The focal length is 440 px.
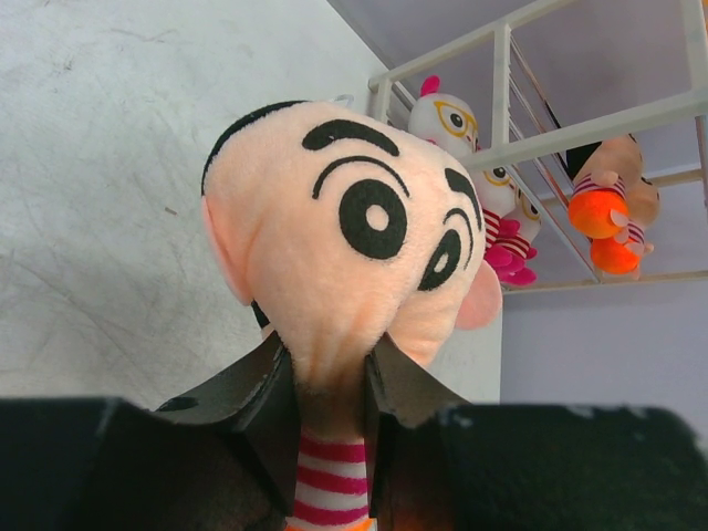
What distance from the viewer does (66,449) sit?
3.1 cm

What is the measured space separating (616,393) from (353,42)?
73.7cm

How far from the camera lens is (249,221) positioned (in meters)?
0.118

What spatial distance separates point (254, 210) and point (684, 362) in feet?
2.847

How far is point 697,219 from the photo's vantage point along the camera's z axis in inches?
30.87

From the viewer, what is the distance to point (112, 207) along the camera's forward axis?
1.072 ft

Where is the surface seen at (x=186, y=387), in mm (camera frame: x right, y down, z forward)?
(-136, 97, 357)

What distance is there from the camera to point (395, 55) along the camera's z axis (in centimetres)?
65.7

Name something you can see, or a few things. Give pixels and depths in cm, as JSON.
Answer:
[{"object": "toy", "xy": [343, 221], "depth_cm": 11.2}]

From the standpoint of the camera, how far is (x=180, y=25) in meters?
0.386

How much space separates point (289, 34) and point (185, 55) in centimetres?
15.1

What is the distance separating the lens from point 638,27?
22.18 inches

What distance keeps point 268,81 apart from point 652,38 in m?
0.516

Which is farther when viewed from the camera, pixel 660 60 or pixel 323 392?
pixel 660 60

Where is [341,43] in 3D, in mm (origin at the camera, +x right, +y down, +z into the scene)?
(-14, -295, 562)

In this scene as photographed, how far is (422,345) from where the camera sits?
155 mm

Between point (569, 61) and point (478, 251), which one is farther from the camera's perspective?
point (569, 61)

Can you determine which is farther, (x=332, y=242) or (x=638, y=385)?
(x=638, y=385)
